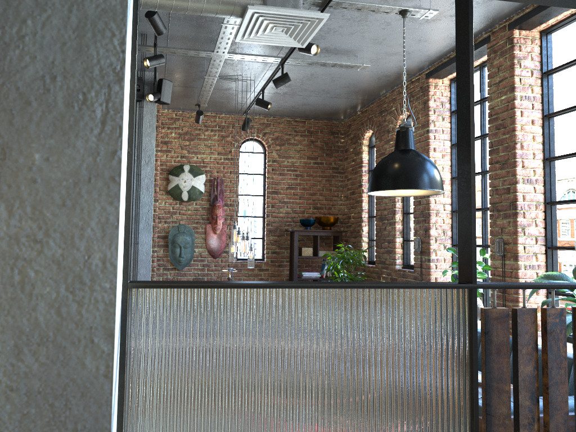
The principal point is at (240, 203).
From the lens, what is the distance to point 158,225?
268 inches

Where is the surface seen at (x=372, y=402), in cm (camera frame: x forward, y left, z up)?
(100, -27, -40)

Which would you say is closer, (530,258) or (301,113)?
(530,258)

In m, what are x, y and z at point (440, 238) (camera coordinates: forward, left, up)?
(4.99, -2.01, -0.35)

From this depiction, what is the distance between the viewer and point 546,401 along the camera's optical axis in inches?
42.4

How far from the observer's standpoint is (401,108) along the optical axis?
561 cm

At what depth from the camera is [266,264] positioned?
277 inches

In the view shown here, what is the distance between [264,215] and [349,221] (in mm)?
1211

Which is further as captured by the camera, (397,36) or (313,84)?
(313,84)

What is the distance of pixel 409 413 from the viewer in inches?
39.9

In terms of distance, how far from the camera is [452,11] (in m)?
3.87

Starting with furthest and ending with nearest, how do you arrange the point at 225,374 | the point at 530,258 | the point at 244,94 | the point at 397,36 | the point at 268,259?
1. the point at 268,259
2. the point at 244,94
3. the point at 397,36
4. the point at 530,258
5. the point at 225,374

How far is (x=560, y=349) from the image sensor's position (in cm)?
109

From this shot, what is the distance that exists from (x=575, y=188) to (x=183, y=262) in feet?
15.1

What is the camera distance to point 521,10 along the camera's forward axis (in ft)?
12.5

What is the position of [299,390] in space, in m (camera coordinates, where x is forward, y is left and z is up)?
(0.98, -0.12, -0.37)

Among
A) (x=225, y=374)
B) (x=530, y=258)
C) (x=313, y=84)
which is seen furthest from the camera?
(x=313, y=84)

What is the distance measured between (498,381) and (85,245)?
0.90 metres

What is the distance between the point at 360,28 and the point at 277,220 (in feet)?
11.1

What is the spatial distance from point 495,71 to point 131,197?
404 cm

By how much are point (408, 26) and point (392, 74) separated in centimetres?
123

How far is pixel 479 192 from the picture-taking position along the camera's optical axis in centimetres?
468

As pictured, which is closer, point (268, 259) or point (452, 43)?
point (452, 43)
